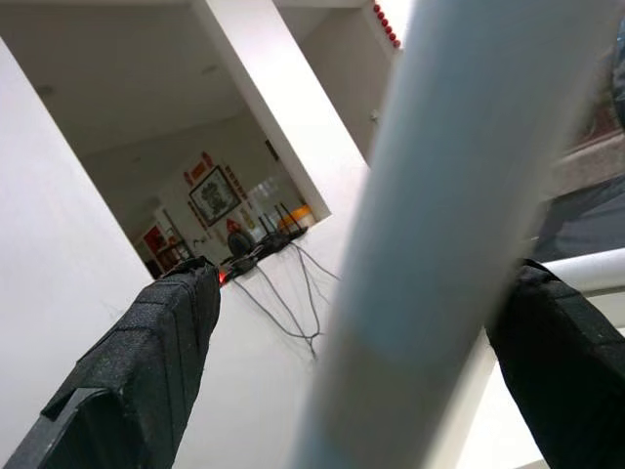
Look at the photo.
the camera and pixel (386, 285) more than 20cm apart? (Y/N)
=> N.
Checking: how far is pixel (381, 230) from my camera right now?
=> 6.8cm.
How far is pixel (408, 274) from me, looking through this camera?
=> 6.8cm.
